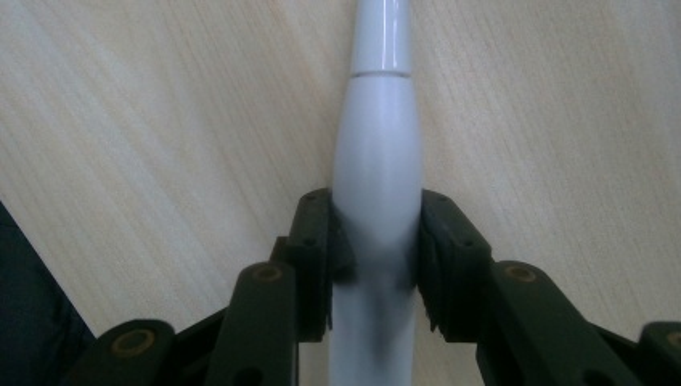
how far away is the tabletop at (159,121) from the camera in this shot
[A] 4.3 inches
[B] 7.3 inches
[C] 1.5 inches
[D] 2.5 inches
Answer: A
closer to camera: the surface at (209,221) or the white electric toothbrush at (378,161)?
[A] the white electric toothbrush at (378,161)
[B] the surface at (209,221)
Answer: A
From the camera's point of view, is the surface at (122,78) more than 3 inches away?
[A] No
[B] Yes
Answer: B
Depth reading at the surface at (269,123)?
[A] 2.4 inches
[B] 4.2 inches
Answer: B
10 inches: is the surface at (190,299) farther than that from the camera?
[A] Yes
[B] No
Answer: B
